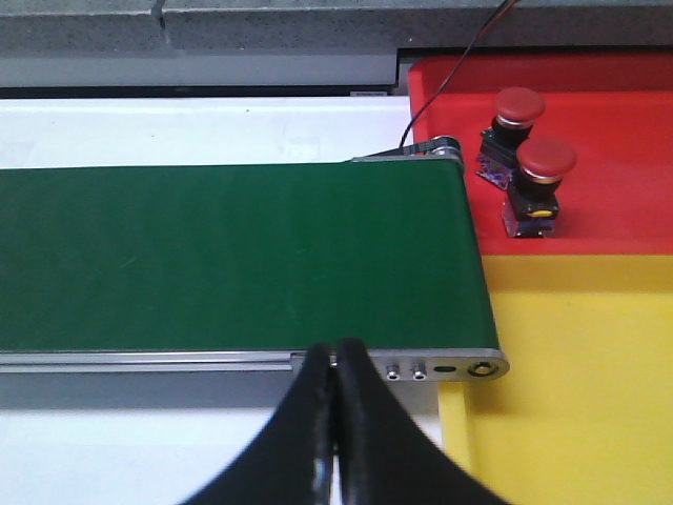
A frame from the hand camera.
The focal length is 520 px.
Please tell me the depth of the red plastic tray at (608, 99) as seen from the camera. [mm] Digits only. 515
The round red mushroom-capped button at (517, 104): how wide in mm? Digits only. 36
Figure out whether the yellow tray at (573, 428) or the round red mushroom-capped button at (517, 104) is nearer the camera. yellow tray
